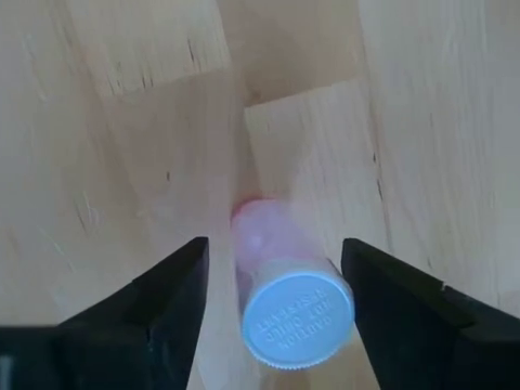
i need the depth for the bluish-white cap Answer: Around 79 mm.
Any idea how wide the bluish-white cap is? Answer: Around 26 mm.
